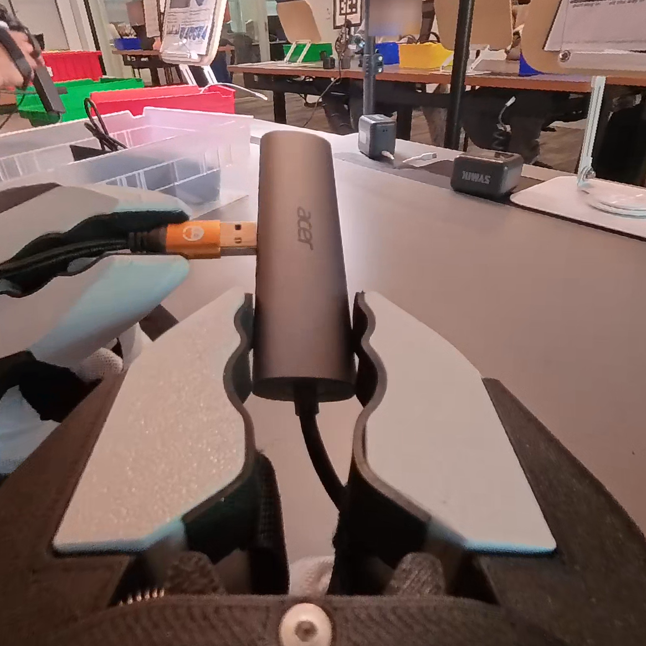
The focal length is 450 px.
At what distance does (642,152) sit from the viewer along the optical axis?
71.17 inches

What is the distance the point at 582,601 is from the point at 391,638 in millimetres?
27

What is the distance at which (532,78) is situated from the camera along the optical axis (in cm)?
169.9

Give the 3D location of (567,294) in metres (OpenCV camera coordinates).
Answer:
(0.208, -0.024, 0.392)

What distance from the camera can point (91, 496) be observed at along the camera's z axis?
67 mm

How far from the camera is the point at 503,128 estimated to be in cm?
192.4

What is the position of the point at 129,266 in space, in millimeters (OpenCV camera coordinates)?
(-60, -17, 136)

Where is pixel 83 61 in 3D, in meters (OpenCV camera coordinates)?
(-0.940, -1.022, 1.716)

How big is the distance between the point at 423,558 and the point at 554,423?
242mm

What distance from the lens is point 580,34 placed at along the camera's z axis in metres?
0.509

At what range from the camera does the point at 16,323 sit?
143 mm

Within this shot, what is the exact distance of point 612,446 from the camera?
0.254 m

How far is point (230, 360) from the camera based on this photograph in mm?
97

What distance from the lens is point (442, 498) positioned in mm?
70
